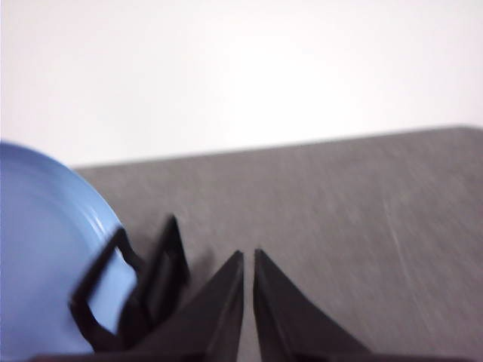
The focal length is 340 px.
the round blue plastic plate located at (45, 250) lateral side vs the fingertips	left
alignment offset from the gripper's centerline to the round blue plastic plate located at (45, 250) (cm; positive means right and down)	-18.4, 10.0
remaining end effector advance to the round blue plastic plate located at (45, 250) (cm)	16.3
